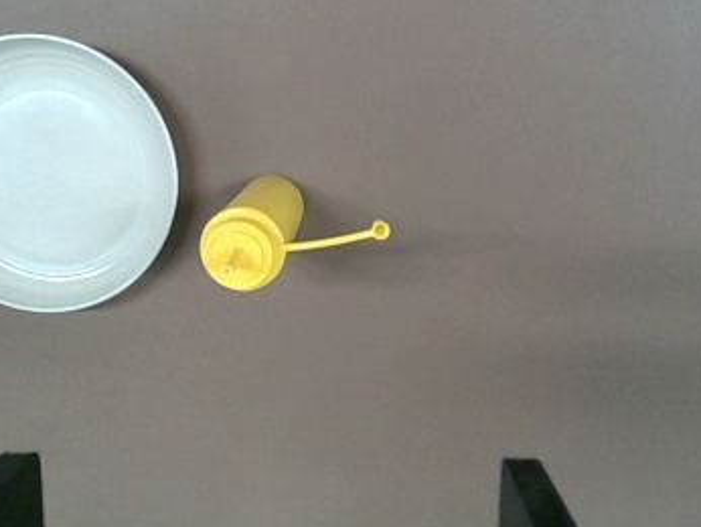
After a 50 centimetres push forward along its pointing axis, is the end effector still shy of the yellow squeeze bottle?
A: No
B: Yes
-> A
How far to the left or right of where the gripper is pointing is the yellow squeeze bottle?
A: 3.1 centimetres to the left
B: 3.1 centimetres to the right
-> A
